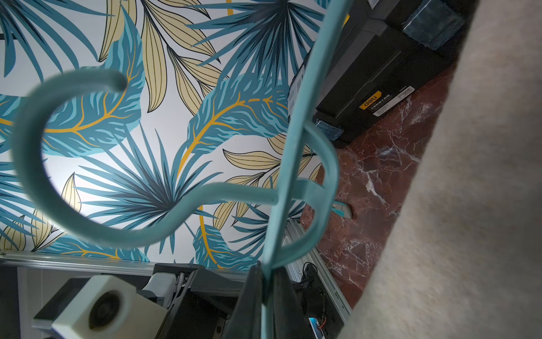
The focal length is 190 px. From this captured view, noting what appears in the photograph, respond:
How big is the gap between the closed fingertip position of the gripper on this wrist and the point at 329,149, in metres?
0.065

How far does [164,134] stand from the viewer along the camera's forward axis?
0.591 metres

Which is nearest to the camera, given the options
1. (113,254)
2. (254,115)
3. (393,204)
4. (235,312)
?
(235,312)

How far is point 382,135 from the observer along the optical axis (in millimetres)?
457

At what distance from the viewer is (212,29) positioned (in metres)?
0.534

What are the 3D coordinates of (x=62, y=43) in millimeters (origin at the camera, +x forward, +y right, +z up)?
(469, -504, 283)

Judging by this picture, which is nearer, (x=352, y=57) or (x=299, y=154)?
(x=299, y=154)

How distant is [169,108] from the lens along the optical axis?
1.874ft

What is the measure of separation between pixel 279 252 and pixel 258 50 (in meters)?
0.613

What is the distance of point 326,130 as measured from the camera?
0.488m

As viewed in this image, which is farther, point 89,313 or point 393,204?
point 393,204

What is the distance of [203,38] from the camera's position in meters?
0.535

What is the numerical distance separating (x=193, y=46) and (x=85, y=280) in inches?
22.22

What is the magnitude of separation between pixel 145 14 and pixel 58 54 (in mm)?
234

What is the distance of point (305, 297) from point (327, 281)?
76mm

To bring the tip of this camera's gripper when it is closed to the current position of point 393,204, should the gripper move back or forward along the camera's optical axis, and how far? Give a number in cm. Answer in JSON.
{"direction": "forward", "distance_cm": 30.3}

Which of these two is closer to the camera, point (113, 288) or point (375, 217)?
point (113, 288)

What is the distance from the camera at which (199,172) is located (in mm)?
657

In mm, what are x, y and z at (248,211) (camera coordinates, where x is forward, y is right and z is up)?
(752, -72, -165)

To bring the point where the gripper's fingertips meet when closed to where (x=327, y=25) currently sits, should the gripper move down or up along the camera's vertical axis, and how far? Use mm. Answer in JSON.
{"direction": "up", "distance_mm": 96}

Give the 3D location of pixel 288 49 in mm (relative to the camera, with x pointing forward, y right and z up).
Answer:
(597, 71, 341)

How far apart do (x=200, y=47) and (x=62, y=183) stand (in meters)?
0.560

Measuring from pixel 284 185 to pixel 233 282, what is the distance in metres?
0.146

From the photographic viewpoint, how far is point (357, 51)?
33.6 cm

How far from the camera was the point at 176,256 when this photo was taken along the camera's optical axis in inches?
29.46

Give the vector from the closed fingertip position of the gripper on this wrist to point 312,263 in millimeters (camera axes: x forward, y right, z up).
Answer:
(504, 143, -232)

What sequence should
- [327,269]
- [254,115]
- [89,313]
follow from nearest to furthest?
[89,313], [327,269], [254,115]
